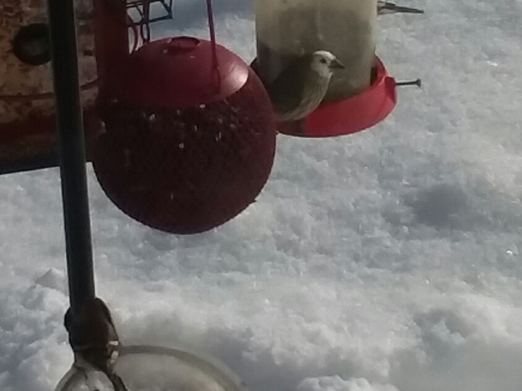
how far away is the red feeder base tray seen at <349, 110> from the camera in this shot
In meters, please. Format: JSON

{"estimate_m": 1.592}

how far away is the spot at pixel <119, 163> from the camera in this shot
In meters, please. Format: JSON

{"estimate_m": 1.367}

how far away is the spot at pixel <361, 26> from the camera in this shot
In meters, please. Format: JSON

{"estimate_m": 1.650}

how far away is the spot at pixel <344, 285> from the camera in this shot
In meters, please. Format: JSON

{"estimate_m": 1.837}

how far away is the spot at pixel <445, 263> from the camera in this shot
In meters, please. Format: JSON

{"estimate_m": 1.873}

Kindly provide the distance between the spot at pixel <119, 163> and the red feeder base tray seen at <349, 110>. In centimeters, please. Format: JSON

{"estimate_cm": 28.5}

